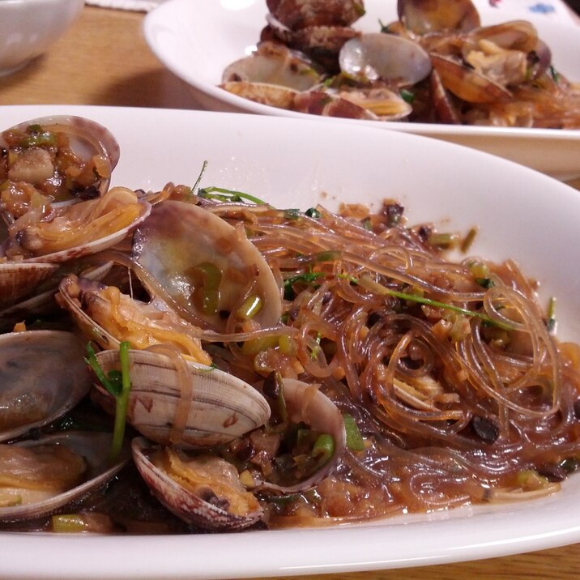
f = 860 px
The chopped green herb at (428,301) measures 0.2 cm across.
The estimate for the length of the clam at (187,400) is 3.7 cm.
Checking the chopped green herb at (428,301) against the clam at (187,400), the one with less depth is the clam.
